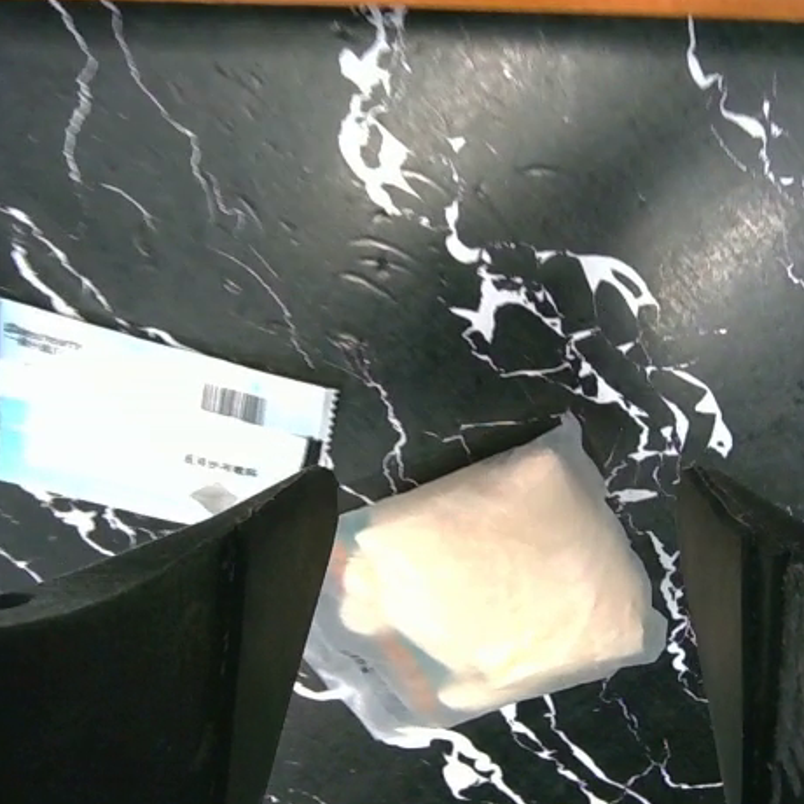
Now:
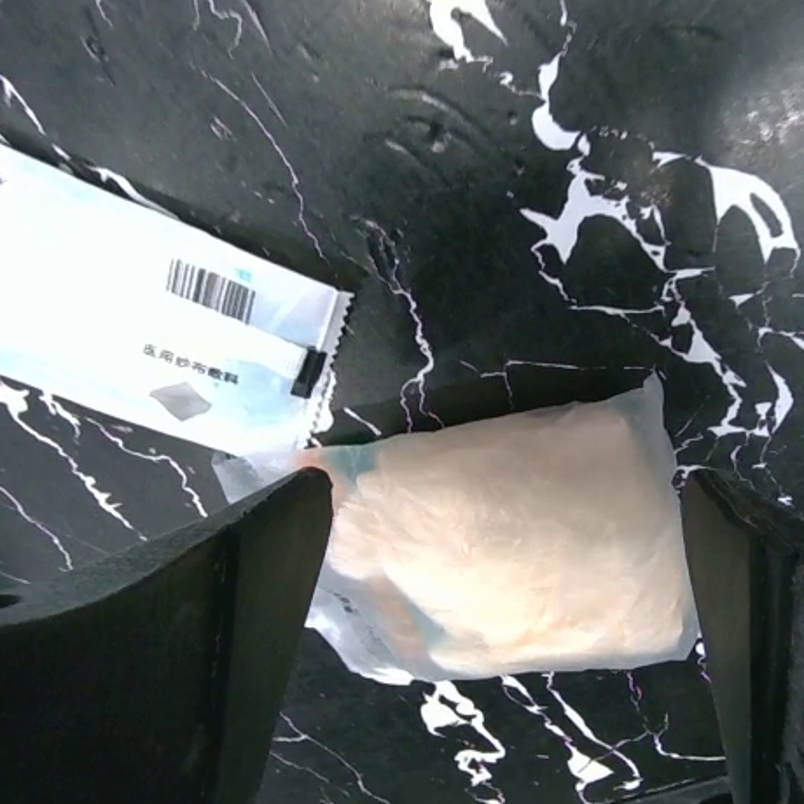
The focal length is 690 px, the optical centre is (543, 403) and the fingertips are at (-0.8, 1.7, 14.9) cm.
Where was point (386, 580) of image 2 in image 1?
[391, 628]
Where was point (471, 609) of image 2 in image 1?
[464, 639]
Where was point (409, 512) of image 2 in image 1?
[401, 557]
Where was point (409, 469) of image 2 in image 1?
[396, 519]
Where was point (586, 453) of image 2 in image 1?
[528, 481]
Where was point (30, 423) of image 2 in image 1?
[96, 540]
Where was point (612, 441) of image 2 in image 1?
[546, 468]
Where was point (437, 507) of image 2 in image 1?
[422, 548]
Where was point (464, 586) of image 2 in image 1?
[454, 618]
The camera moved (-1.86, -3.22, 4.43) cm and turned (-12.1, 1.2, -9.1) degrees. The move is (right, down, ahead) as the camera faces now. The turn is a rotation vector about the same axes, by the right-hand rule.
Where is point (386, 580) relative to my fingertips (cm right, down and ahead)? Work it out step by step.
In image 1: (391, 628)
Lens distortion: small
Corrected for the turn = (391, 628) rotated by (12.1, -1.2, 9.1) degrees = (361, 450)
Disparity in y = 450 - 580 = -130 px
Pixels from centre = 450 - 403 = 47 px
Depth = (focal length * move down - pixels from centre * move ahead) / disparity = (690 * (-3.22) - 47 * 4.43) / (-130) = (-2221.8 - 208.21) / (-130) = -2430.01 / (-130) = 18.7 cm
Right of the camera = (x - centre x) * depth / focal length = (386 - 543) * 18.7 / 690 = -4.3 cm
Down from the camera = (y - centre y) * depth / focal length = (580 - 403) * 18.7 / 690 = 4.8 cm
From the fingertips = (right, down, depth) - fingertips = (-4.3, 4.8, 18.7) - (-0.8, 1.7, 14.9) = (-3.5, 3.1, 3.8) cm
Between the fingers? no
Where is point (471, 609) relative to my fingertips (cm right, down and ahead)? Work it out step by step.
In image 1: (464, 639)
Lens distortion: small
Corrected for the turn = (464, 639) rotated by (12.1, -1.2, 9.1) degrees = (430, 470)
Disparity in y = 470 - 609 = -139 px
Pixels from centre = 470 - 403 = 67 px
Depth = (focal length * move down - pixels from centre * move ahead) / disparity = (690 * (-3.22) - 67 * 4.43) / (-139) = (-2221.8 - 296.81) / (-139) = -2518.61 / (-139) = 18.1 cm
Right of the camera = (x - centre x) * depth / focal length = (471 - 543) * 18.1 / 690 = -1.9 cm
Down from the camera = (y - centre y) * depth / focal length = (609 - 403) * 18.1 / 690 = 5.4 cm
From the fingertips = (right, down, depth) - fingertips = (-1.9, 5.4, 18.1) - (-0.8, 1.7, 14.9) = (-1.1, 3.7, 3.2) cm
Between the fingers? no
